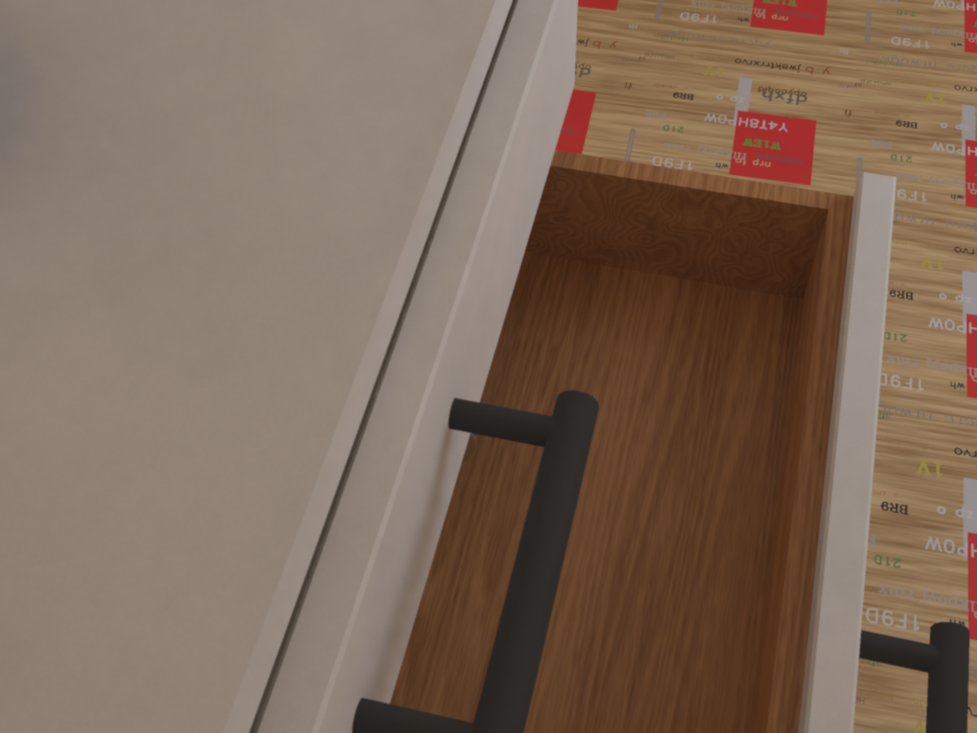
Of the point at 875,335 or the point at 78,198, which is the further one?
the point at 875,335

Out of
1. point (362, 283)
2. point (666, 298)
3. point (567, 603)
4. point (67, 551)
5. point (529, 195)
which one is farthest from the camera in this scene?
point (666, 298)

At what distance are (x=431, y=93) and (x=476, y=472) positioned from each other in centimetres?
15.8

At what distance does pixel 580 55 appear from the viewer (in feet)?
3.105

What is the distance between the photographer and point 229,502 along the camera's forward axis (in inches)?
9.82

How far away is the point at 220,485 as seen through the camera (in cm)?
25.2

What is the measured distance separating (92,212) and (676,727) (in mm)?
224

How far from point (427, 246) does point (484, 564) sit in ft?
0.461

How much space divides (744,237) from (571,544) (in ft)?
0.425

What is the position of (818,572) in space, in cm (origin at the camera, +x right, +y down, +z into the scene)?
(9.1, 5.6, 34.8)

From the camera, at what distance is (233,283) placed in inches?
11.11

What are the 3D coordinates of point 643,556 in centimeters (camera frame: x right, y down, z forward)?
(5.1, 6.2, 41.5)

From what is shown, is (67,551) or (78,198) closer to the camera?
(67,551)

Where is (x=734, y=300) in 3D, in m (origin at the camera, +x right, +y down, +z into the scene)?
(0.093, -0.025, 0.477)

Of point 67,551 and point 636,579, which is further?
point 636,579

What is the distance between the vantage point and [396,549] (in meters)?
0.280

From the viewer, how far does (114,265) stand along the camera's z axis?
286mm

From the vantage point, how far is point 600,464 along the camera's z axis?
43.6 centimetres

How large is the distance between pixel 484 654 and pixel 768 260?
0.179 m

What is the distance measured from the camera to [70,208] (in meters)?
0.297

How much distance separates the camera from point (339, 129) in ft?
1.017

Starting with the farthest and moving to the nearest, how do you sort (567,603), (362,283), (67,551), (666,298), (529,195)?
(666,298) → (567,603) → (529,195) → (362,283) → (67,551)

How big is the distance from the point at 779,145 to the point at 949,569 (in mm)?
332
